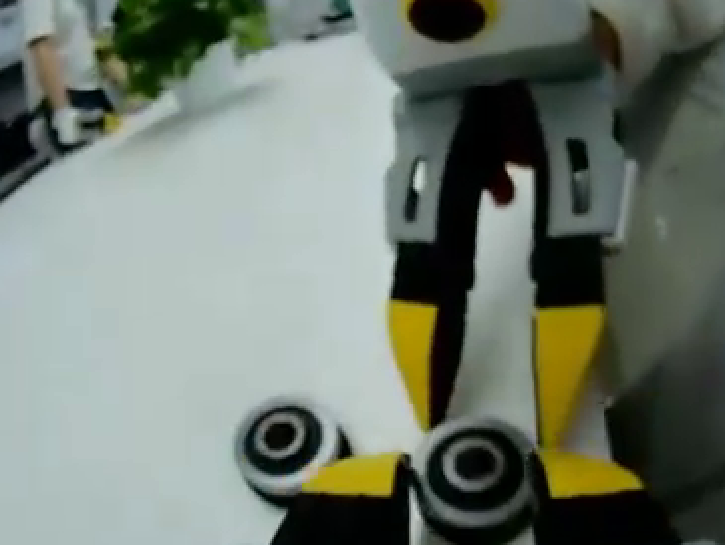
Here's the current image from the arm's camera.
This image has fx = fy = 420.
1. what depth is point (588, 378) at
6.1in
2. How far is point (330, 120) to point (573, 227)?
17.8in
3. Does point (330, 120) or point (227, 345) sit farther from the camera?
point (330, 120)
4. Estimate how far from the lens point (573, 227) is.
4.6in
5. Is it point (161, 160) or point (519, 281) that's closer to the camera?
point (519, 281)
